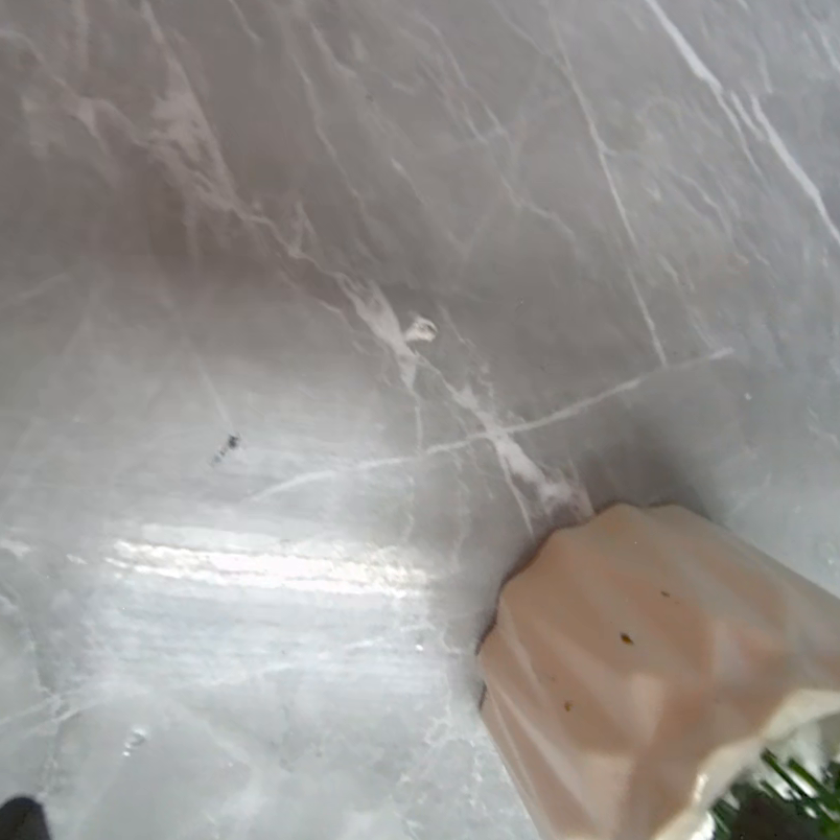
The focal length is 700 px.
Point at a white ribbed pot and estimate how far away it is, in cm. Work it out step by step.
Position in the image: (661, 653)
Opposite edges: (543, 838), (797, 575)
Span in pixels = √((797 − 543)² + (838 − 575)²) = 366 px
True span ≈ 7.9 cm
Depth = focal length × true span / span in pixels = 700 × 7.9 / 366 = 15.1 cm
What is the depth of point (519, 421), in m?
0.188
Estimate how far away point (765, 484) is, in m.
0.212
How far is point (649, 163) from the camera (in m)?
0.178
